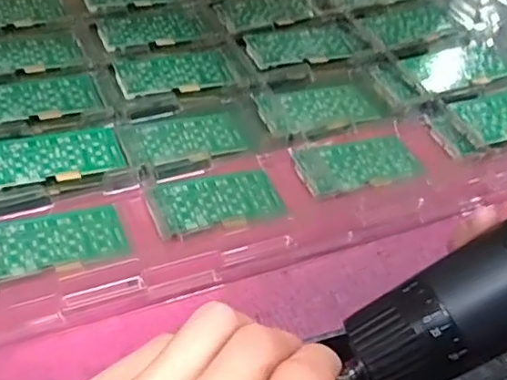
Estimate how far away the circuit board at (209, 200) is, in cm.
41.0
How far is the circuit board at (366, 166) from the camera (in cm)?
43.4
